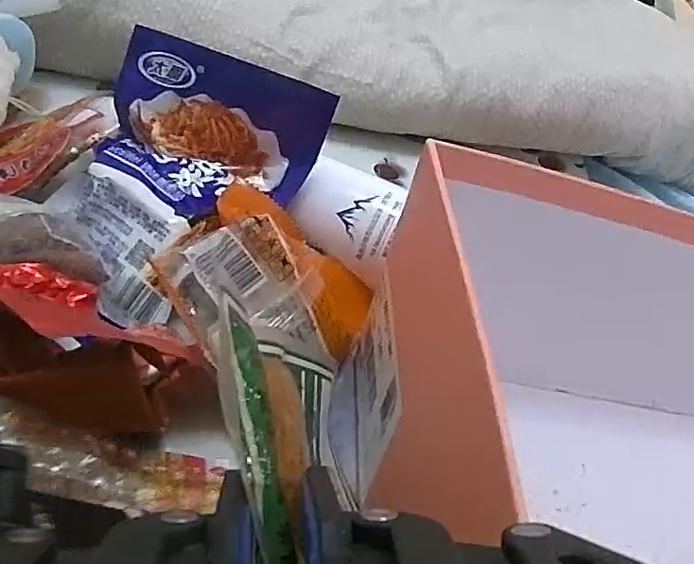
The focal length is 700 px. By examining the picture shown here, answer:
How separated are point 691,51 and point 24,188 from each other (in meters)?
0.650

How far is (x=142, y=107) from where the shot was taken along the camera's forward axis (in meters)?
0.350

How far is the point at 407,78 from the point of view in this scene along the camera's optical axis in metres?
0.498

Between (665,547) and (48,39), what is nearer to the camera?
(665,547)

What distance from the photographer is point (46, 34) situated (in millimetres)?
458

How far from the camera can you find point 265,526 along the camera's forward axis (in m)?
0.119

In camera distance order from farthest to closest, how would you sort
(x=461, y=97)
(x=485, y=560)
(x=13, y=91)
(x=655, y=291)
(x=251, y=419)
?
(x=461, y=97)
(x=13, y=91)
(x=655, y=291)
(x=251, y=419)
(x=485, y=560)

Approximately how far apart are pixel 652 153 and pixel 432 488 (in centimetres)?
47.9

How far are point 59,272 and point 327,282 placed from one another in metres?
0.121

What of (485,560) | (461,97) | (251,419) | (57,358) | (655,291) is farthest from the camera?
(461,97)

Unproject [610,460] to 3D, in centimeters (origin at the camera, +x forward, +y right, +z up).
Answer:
(32.8, 13.4, -8.7)

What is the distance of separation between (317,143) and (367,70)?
17.7 centimetres

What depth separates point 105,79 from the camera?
0.494 metres

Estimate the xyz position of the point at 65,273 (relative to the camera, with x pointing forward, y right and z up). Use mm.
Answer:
(286, -121, 5)

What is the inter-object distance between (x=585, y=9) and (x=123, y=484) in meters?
0.684

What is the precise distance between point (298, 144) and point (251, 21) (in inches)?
7.35

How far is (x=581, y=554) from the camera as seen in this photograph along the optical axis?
8.4 centimetres

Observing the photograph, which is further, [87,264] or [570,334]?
[570,334]

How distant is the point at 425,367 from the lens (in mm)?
219

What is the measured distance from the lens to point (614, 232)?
30.1 centimetres

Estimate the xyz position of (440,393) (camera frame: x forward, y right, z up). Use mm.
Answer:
(197, 27, -31)

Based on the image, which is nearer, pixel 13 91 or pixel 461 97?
pixel 13 91

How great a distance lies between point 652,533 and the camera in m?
0.296
